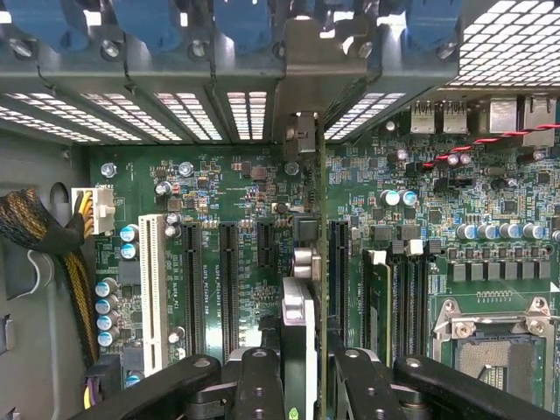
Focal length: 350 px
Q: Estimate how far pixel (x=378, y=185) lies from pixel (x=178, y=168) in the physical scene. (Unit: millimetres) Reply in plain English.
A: distance from pixel (x=178, y=168) to pixel (x=378, y=185) is roughly 112 mm
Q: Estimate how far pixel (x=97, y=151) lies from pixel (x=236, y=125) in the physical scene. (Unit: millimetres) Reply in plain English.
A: distance from pixel (x=236, y=125) to pixel (x=97, y=151) is roughly 93 mm
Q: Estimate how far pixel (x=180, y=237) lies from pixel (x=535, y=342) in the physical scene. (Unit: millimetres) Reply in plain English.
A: distance from pixel (x=535, y=342) to pixel (x=180, y=237) is roughly 217 mm
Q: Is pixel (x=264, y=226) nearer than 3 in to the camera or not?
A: no
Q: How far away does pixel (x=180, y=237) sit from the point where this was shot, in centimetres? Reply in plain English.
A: From the lens, pixel (x=180, y=237) is about 19.0 cm away.
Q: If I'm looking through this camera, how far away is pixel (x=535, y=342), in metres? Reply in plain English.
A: In camera coordinates, pixel (x=535, y=342) has a depth of 0.203 m.
